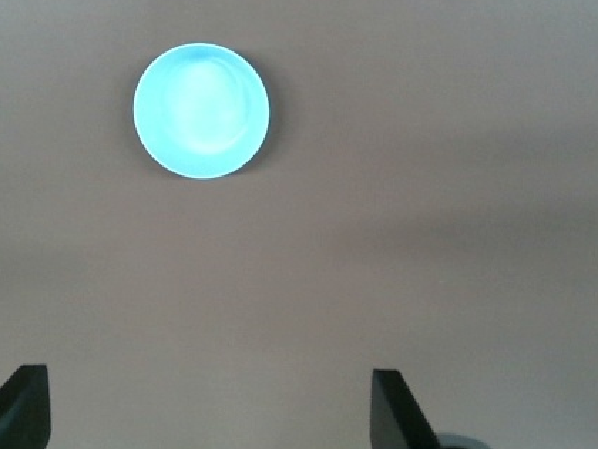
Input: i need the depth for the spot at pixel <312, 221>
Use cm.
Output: about 56.2 cm
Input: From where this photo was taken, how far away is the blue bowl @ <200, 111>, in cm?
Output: about 51.3 cm
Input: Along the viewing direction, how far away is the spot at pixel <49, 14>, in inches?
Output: about 18.8 in
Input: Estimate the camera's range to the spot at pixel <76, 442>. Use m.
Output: about 0.638 m
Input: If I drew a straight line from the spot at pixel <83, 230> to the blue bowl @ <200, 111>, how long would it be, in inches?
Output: about 6.9 in
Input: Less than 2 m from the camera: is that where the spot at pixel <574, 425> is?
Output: yes
